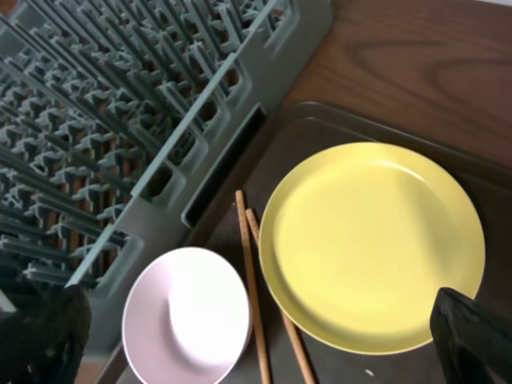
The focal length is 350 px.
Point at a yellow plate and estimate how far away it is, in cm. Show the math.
Location: (371, 239)
Edges: (294, 322), (445, 171)
Size in pixels = sqrt((445 - 294)**2 + (322 - 171)**2) = 214 px
True size ~ 18.5 cm
Depth = focal length * true size / size in pixels = 350 * 18.5 / 214 = 30.3 cm
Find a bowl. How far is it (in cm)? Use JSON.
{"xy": [187, 323], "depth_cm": 33.6}
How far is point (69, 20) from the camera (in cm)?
52.6
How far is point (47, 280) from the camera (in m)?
0.319
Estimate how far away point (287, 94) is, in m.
0.410
